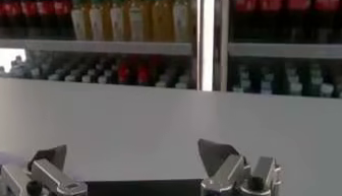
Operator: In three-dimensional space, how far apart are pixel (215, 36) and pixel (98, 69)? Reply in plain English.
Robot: The actual distance between pixel (215, 36) and pixel (98, 69) is close to 0.548 metres.
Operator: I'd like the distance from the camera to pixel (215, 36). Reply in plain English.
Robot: The distance from the camera to pixel (215, 36) is 0.953 metres.
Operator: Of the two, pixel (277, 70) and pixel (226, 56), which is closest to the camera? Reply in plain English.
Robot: When pixel (277, 70) and pixel (226, 56) are compared by distance to the camera, the closer is pixel (226, 56).
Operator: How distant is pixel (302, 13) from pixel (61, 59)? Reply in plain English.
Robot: Taking depth into account, pixel (61, 59) and pixel (302, 13) are 0.940 metres apart.
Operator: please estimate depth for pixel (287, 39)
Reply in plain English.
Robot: The depth of pixel (287, 39) is 1.019 metres.
